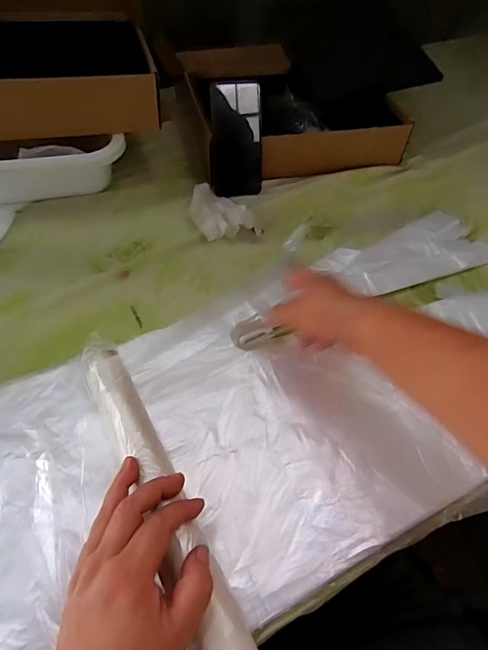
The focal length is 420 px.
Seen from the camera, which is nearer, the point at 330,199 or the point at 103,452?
the point at 103,452

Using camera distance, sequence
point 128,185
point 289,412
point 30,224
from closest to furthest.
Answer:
1. point 289,412
2. point 30,224
3. point 128,185

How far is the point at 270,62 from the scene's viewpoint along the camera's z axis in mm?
836

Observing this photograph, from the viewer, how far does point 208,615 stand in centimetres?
31.1

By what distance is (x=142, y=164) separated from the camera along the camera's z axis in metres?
0.74

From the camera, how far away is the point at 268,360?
18.78 inches

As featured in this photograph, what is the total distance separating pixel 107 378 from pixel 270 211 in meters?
0.38

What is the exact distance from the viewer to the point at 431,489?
1.295 ft

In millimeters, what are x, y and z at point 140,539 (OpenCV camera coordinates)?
(-75, 156, 306)

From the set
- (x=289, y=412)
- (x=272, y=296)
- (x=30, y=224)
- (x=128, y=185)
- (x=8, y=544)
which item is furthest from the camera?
(x=128, y=185)

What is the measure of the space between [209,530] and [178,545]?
0.149ft

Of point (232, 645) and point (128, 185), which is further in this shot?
point (128, 185)

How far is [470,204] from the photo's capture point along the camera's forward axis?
70.1 centimetres

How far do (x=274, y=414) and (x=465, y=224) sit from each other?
0.48 m

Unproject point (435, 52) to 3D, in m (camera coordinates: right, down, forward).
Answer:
(0.493, -0.702, 1.081)

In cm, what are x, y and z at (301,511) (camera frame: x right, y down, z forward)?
(5.3, 17.1, 38.4)

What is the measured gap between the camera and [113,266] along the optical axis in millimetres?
585

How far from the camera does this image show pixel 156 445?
1.265ft

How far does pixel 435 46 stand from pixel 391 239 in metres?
0.78

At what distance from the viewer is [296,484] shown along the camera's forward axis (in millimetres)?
399

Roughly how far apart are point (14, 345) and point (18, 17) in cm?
61.9

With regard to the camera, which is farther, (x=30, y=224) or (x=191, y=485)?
(x=30, y=224)

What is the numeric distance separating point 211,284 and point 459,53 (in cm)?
99.8
